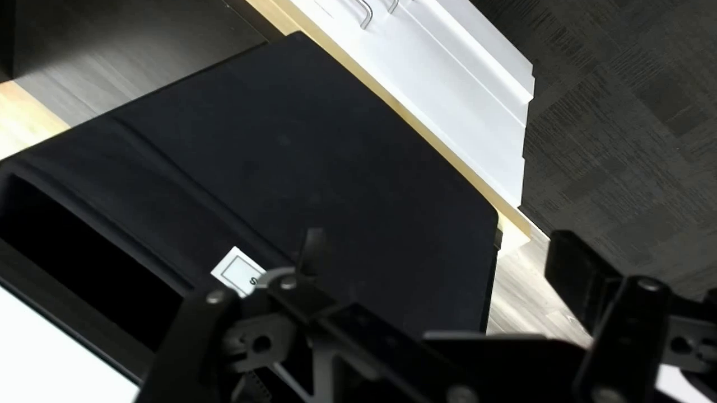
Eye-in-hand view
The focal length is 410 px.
### Looking at this photo, is point (503,19) farther from the camera than point (143,112)? Return a boolean.
true

### Quick one: depth of point (211,170)?
280mm or so.

### Please tell me the depth of point (461,283) as seen from the camera.
It's 382mm away.

### camera to point (130,72) distance pls
The depth is 606mm.

### What's the length of the vector from point (461,283) to point (130,72)?
557mm

### From the camera, how far is point (502,190)?
It's 578mm away.

### For this image, determine the depth of point (558,258).
It's 153mm away.

### How far off is point (143,112) from point (503,19)?
Best guess: 1211mm.

